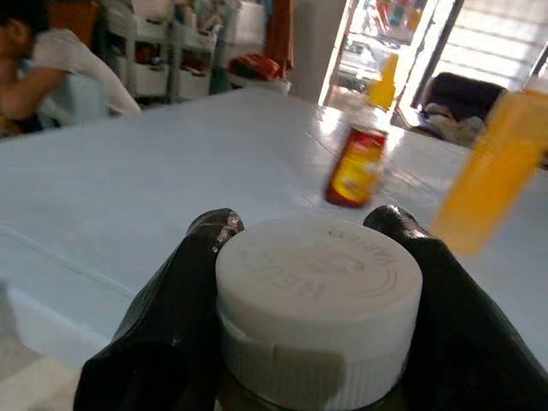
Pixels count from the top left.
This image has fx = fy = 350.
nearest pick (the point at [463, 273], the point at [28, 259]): point at [463, 273]
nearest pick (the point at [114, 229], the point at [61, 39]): point at [114, 229]
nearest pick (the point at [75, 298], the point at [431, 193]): point at [75, 298]
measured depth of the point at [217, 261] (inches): 2.6
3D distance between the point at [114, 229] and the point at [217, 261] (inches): 8.8
